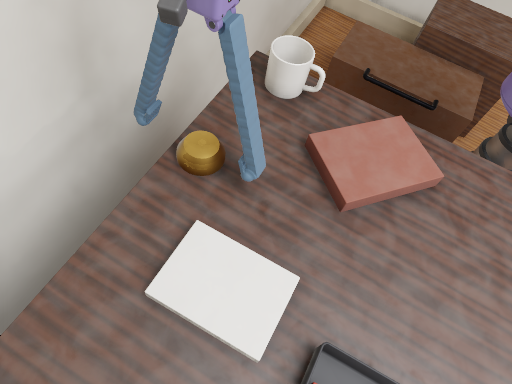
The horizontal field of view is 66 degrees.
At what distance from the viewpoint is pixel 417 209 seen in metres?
0.736

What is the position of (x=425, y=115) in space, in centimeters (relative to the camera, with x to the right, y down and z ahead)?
(71.3, -32.2, 164.5)

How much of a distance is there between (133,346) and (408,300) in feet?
1.410

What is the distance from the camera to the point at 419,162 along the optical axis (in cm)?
75.3

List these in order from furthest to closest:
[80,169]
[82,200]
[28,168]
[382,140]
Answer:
[82,200] > [80,169] > [28,168] > [382,140]

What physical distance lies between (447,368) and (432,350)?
31 millimetres

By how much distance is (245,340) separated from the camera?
0.548m

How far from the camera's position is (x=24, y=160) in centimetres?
80.2

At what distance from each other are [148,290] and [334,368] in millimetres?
290

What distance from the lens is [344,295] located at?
624 mm

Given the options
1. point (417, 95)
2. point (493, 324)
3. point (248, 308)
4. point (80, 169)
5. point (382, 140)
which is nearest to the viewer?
point (248, 308)

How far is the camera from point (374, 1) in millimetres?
2333

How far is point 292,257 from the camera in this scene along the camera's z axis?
2.119 feet

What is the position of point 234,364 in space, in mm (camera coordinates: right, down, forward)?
(-30, 241, 546)

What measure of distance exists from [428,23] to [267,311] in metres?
1.610

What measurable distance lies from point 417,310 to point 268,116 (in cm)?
45.4

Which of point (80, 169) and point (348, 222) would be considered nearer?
point (348, 222)

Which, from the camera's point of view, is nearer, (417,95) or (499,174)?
(499,174)

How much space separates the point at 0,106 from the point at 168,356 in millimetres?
520

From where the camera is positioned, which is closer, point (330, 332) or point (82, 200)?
point (330, 332)

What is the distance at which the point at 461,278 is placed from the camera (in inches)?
26.46

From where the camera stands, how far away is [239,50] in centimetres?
49.0

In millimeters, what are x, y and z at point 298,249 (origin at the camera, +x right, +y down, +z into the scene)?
(71, 96, 655)
